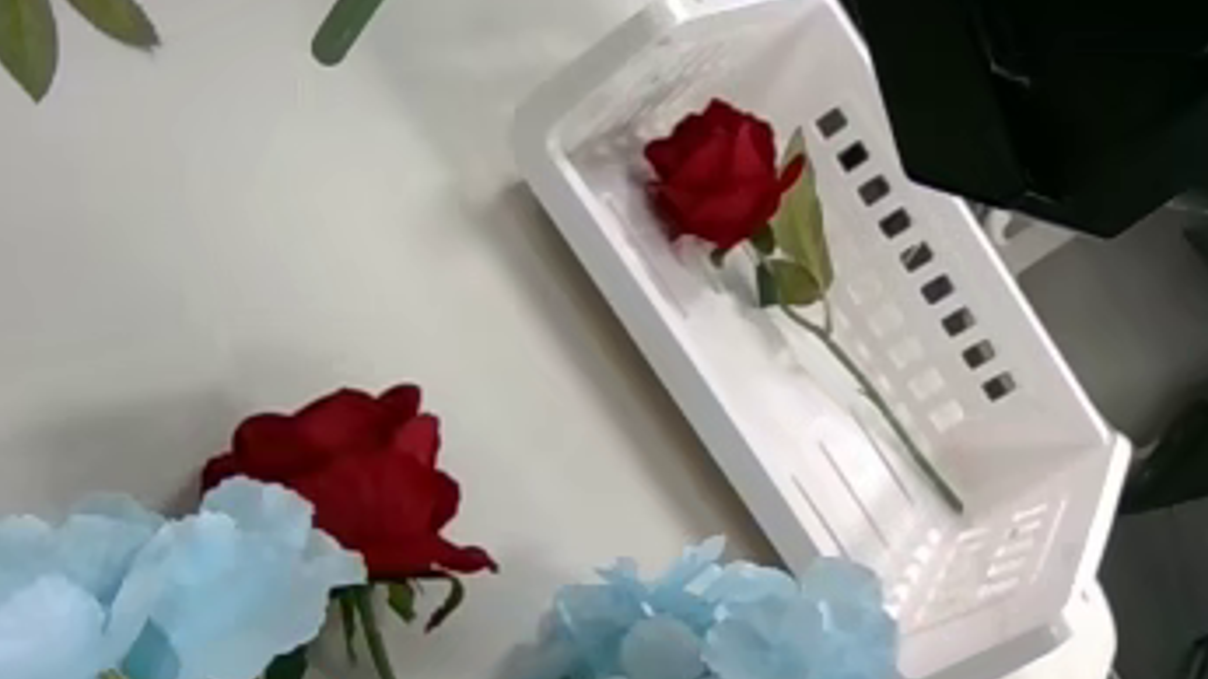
(1) Using a depth slice that isolates whichever of the red rose at (723, 173) and the red flower at (372, 474) is nearer, would the slice contain the red flower at (372, 474)?
Solution: yes
(2) Suppose the picture is drawn on a screen starting at its top row. Which shows up first, the red flower at (372, 474) or the red rose at (723, 173)?
Solution: the red rose
(3) If I drag the red rose at (723, 173) straight toward the red flower at (372, 474), which way does it move in the image, right or left?
Solution: left
(4) If the red flower at (372, 474) had to be moved to sit on the centre marker, should it go right or left?
Solution: right
(5) Reading the picture downward from its upper edge, which comes last, the red rose at (723, 173) or the red flower at (372, 474)?
Solution: the red flower
